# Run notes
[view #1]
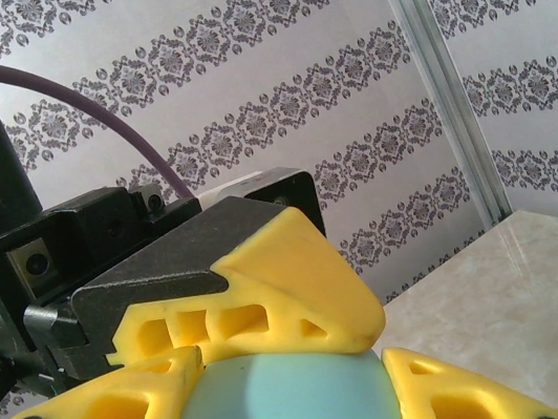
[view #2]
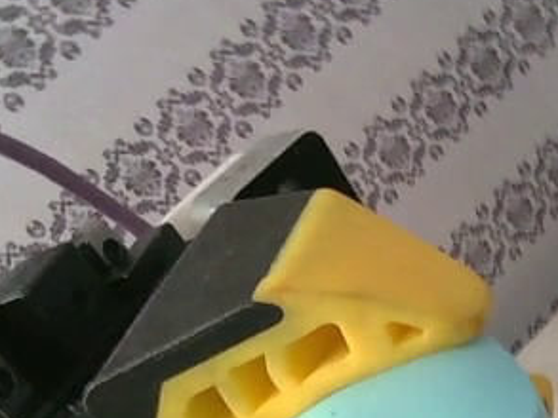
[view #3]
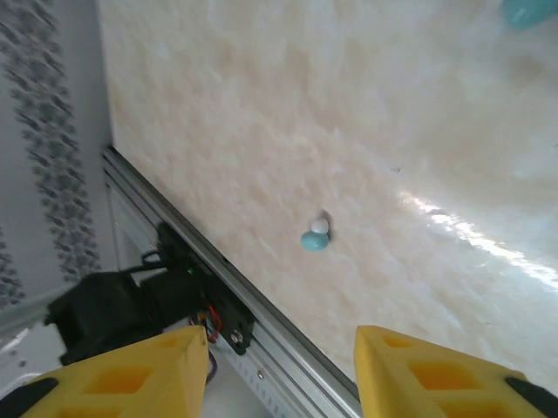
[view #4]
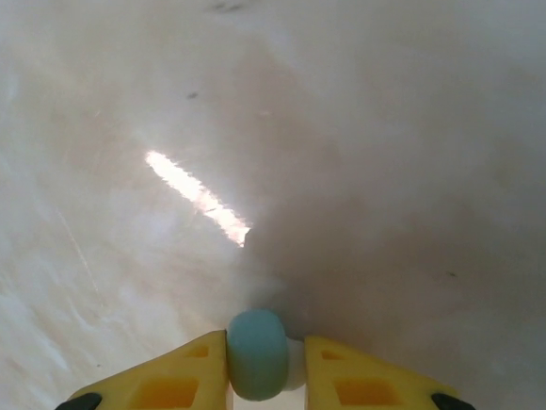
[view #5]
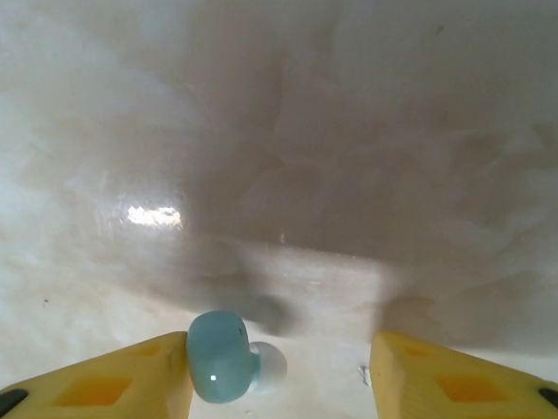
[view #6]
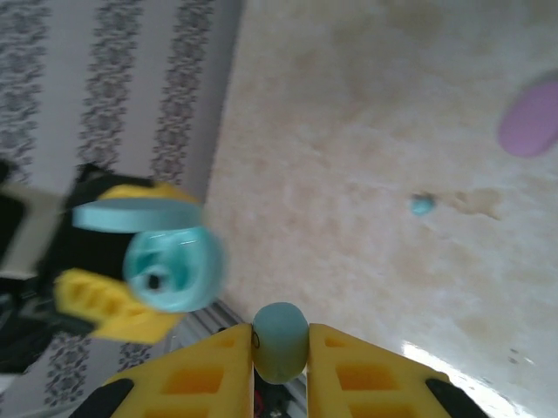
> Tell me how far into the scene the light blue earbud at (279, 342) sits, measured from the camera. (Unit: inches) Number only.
3.3
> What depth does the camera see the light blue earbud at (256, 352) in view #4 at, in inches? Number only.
3.2
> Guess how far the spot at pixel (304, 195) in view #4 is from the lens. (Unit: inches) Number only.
3.3
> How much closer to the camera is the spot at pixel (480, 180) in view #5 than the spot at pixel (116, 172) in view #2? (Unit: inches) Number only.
22.4
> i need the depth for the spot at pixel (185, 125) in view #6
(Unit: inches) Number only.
28.7
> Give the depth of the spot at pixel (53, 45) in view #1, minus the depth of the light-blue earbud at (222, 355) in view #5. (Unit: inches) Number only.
18.4
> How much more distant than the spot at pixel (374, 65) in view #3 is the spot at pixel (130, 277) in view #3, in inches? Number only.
7.8
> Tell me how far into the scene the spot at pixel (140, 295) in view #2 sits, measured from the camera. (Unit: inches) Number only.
7.0
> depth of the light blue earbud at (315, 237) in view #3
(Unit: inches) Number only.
9.4
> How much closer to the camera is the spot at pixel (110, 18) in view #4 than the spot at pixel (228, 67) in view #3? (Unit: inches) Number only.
7.2
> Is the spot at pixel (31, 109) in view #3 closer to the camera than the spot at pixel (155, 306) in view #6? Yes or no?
no
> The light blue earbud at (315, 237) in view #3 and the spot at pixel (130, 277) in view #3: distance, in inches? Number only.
9.5
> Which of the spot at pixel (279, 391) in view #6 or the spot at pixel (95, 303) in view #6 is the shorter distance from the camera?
spot at pixel (95, 303) in view #6
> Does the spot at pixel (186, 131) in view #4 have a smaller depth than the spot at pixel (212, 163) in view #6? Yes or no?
yes
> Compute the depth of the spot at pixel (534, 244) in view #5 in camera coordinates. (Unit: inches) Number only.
3.1
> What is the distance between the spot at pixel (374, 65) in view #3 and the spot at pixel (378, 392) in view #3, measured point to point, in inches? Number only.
6.3
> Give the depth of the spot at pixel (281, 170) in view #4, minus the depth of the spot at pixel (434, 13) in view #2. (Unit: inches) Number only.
-24.1
